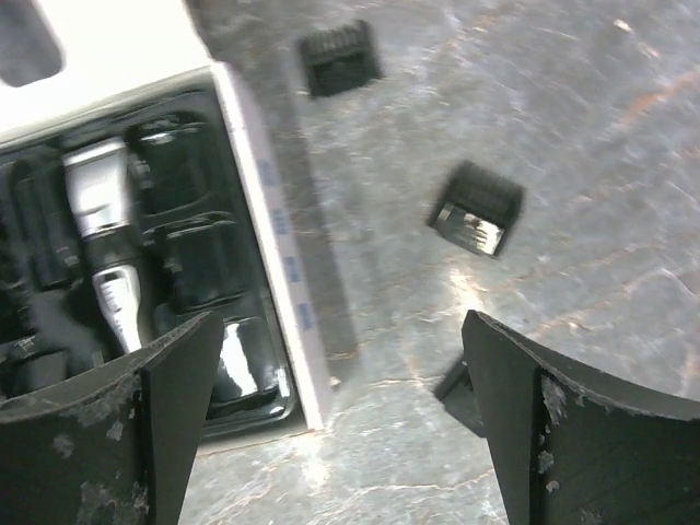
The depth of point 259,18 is 0.29m.
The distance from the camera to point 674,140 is 0.26m.
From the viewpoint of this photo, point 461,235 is 0.27m away.
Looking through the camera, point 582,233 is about 0.27m away.
